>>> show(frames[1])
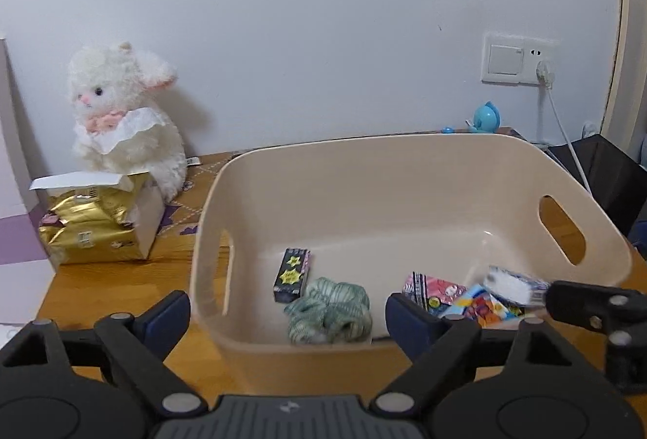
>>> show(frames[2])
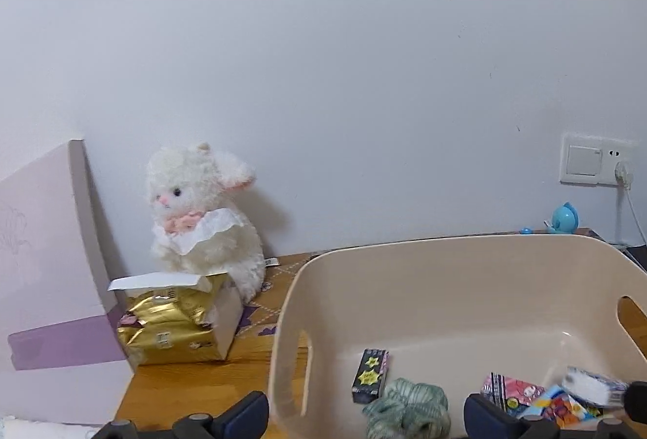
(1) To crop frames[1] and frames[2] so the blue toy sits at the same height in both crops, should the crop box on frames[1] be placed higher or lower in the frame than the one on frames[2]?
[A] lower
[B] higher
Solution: B
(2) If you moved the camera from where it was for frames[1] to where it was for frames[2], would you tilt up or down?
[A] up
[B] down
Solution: A
